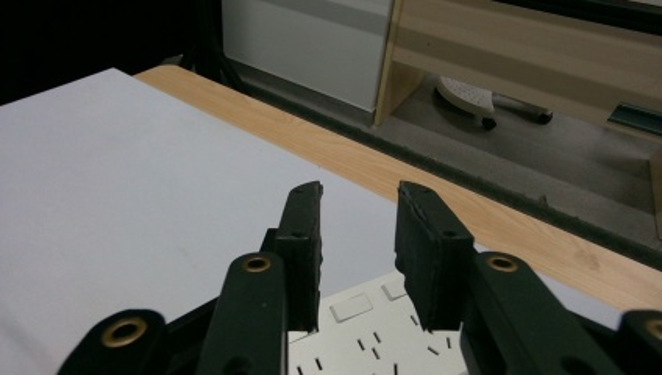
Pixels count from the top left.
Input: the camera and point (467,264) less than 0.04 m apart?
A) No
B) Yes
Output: A
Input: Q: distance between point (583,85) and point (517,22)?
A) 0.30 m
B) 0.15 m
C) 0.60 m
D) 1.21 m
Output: A
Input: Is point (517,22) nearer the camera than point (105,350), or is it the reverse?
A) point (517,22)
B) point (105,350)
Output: B
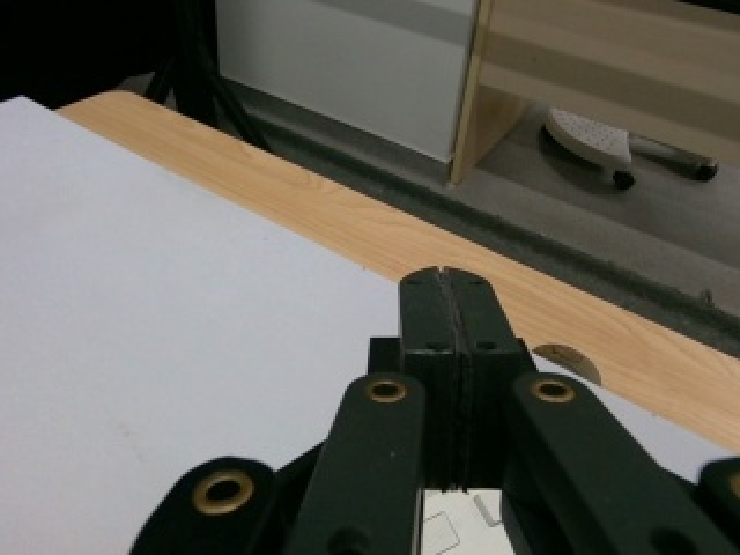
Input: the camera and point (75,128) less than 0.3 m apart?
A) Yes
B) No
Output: B
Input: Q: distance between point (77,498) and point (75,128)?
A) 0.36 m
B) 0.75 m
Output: A
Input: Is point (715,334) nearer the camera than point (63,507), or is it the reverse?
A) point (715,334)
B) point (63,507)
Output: B
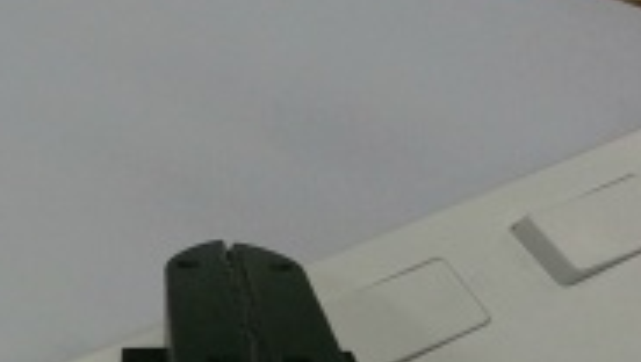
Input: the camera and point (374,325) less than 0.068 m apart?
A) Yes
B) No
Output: B
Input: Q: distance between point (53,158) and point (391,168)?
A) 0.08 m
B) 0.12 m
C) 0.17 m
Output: A
